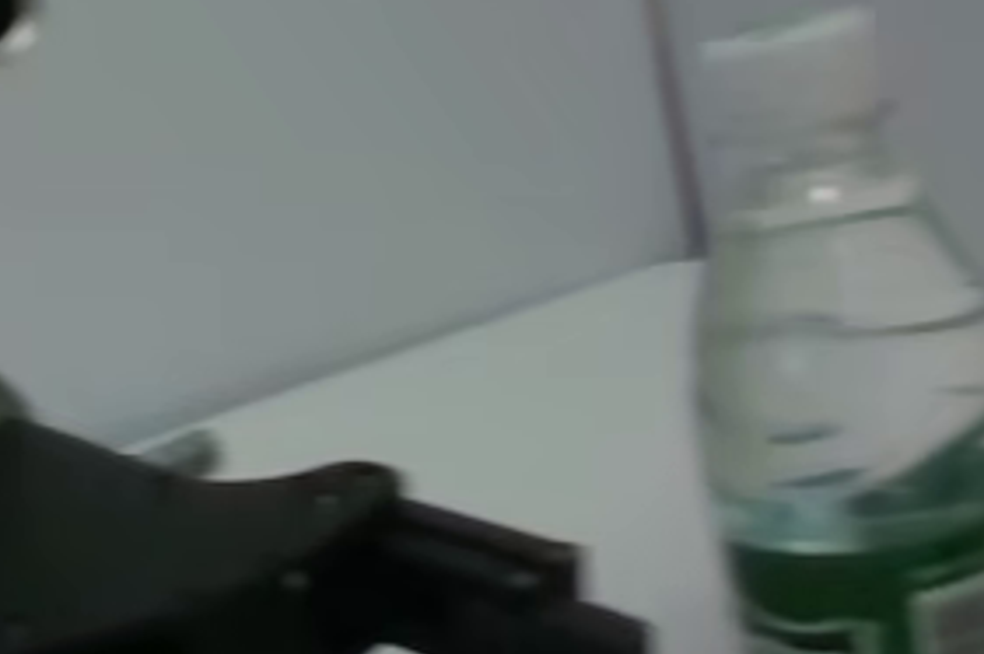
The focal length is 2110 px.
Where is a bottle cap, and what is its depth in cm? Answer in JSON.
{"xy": [796, 78], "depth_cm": 39.1}
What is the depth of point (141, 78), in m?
0.875
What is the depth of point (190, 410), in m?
0.913
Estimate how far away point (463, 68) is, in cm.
91.7
